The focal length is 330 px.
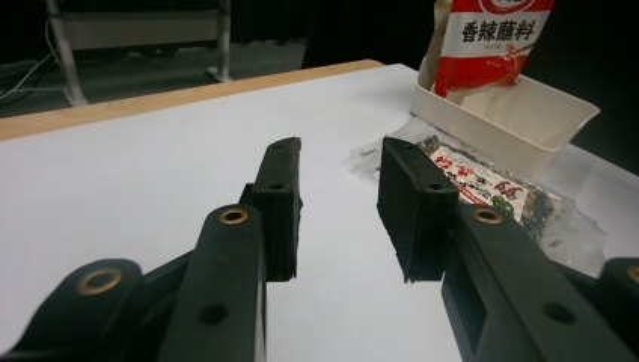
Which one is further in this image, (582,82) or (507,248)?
(582,82)

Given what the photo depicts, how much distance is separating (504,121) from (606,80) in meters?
0.201

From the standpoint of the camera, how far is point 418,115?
0.532 meters

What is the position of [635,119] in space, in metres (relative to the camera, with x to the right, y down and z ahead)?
(0.542, -0.105, 0.558)

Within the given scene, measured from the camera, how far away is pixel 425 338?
9.43 inches

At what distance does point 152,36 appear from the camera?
64.02 inches

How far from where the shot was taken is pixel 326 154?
1.324 ft

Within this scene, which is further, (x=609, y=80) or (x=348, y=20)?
(x=348, y=20)

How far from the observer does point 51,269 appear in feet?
0.735

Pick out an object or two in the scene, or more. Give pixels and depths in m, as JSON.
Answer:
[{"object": "tray", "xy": [520, 119], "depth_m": 0.541}, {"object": "packet", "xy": [489, 184], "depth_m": 0.395}, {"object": "pouch", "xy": [486, 41], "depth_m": 0.476}]

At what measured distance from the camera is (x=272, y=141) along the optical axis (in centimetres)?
40.3

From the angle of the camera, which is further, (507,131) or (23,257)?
(507,131)

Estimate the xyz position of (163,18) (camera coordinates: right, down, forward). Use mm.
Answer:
(-773, -806, 1612)

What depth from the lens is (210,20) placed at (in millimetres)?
1787

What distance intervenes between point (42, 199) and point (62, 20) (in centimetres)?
146.8

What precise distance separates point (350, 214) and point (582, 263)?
0.241m

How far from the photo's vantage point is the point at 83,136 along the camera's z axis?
339mm

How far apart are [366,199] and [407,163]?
260mm
